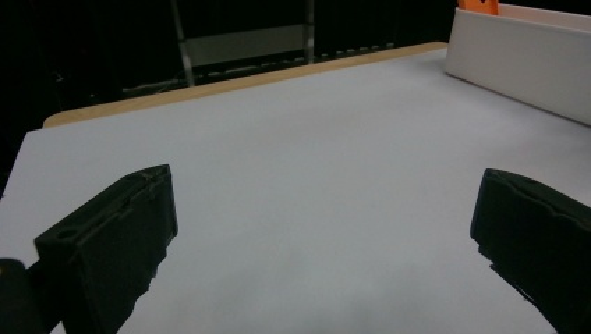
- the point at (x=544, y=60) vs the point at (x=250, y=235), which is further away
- The point at (x=544, y=60)
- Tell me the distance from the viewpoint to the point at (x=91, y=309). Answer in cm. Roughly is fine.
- 6 centimeters
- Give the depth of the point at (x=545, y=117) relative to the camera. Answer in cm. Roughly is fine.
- 37 centimeters
